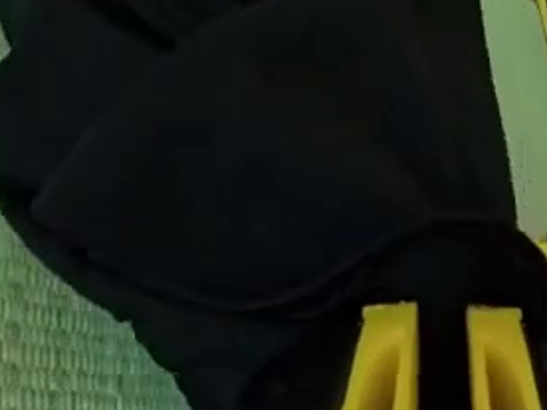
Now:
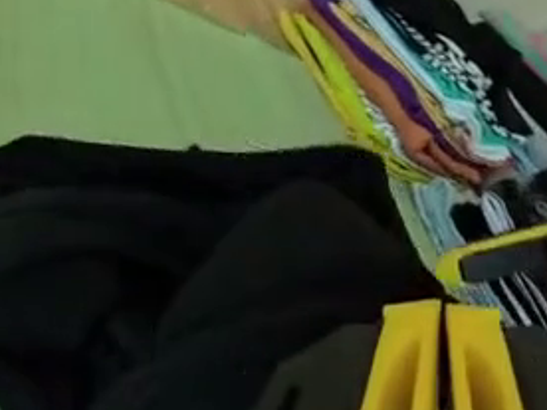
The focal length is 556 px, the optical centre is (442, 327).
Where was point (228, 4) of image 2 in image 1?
out of view
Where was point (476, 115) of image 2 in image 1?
out of view
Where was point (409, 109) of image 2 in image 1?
out of view
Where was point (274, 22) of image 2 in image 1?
out of view
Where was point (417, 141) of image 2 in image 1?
out of view
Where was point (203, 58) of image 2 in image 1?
out of view
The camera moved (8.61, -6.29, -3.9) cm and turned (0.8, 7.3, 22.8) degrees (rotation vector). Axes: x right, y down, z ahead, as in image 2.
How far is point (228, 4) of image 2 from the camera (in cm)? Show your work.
In image 1: out of view, so can't triangulate
Depth by eye ~ 80.8 cm
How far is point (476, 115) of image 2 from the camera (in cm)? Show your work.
In image 1: out of view, so can't triangulate
Depth by eye ~ 88.9 cm
